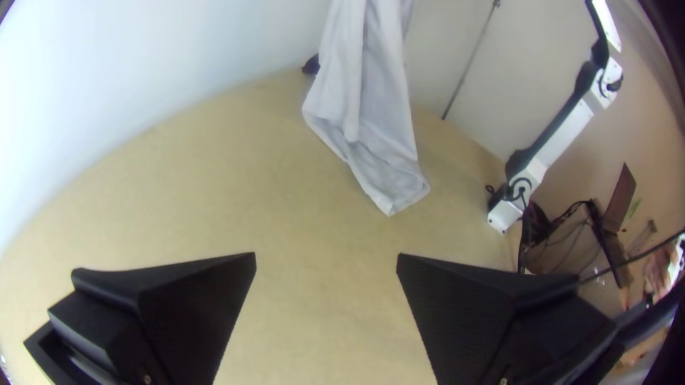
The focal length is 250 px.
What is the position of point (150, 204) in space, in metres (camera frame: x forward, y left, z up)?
(0.303, 0.264, -0.012)

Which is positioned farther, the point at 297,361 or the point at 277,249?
the point at 277,249

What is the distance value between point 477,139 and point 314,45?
41.31 inches

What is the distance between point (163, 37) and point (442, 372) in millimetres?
677

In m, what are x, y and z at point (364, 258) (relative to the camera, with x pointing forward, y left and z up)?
(0.320, -0.053, -0.082)

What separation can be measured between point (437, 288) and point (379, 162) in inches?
15.60

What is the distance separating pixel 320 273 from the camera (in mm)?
295

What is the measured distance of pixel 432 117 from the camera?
2.114 feet

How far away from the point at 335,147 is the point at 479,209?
316 millimetres

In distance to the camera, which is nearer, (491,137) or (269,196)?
(269,196)

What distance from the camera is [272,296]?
265mm

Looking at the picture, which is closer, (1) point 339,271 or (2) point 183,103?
(1) point 339,271

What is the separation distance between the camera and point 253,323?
240mm

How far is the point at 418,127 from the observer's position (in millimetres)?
584

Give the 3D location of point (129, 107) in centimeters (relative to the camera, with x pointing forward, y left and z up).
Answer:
(41.8, 46.5, 21.4)

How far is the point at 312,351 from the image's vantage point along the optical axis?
0.232 metres

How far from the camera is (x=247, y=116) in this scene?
0.479 metres

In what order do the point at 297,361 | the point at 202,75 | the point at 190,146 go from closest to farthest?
the point at 297,361 → the point at 190,146 → the point at 202,75

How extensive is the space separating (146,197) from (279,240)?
0.738 feet

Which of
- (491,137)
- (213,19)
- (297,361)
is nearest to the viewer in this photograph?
(297,361)

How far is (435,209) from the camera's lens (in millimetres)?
404

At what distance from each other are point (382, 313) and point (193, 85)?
0.671m

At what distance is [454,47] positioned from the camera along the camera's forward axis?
92.9 cm
